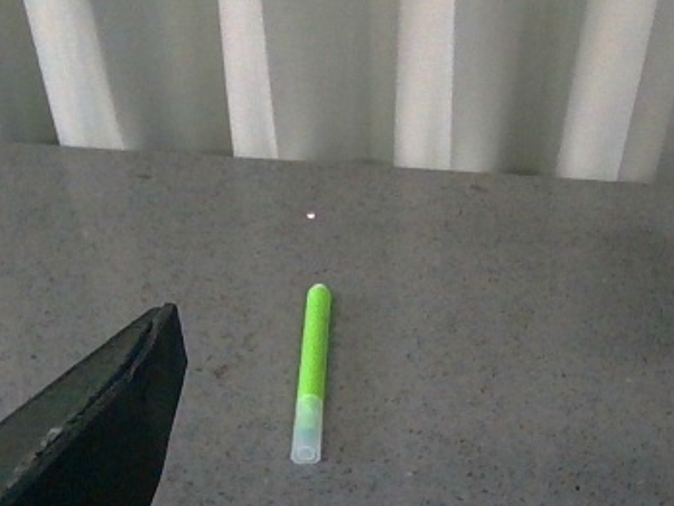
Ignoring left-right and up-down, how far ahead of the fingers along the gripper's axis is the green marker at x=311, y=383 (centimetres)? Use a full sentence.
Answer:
Ignoring sideways offset, the green marker at x=311, y=383 is ahead of the fingertips along the gripper's axis by 25.1cm.
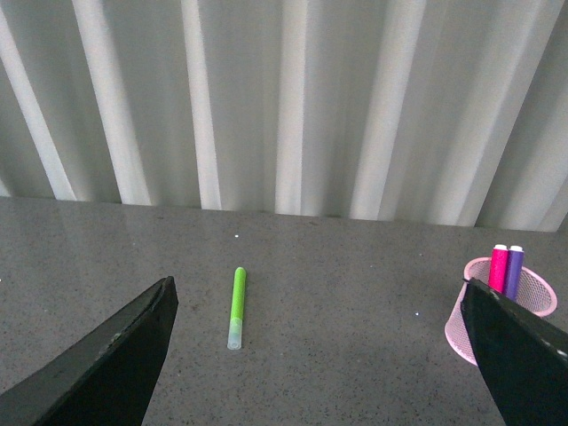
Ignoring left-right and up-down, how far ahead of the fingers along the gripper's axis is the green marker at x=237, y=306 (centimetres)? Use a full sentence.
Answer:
Ignoring sideways offset, the green marker at x=237, y=306 is ahead of the fingertips along the gripper's axis by 26.3cm.
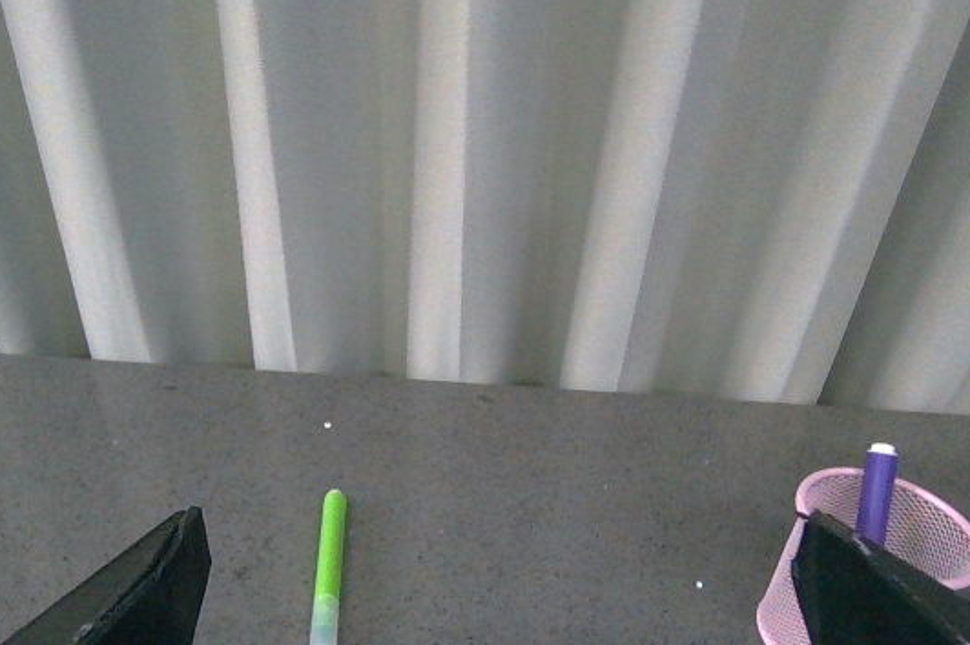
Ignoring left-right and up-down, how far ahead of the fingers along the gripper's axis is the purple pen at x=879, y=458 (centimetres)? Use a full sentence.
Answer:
Ignoring sideways offset, the purple pen at x=879, y=458 is ahead of the fingertips along the gripper's axis by 25.3cm.
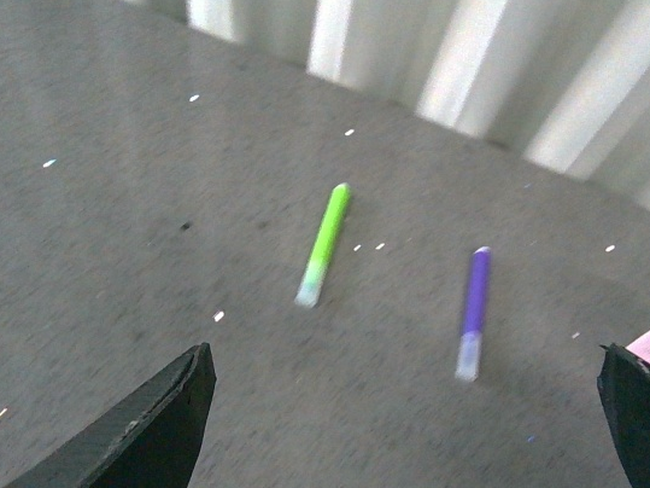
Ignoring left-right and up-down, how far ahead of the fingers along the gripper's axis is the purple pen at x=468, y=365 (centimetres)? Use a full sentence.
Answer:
Ignoring sideways offset, the purple pen at x=468, y=365 is ahead of the fingertips along the gripper's axis by 21.1cm.
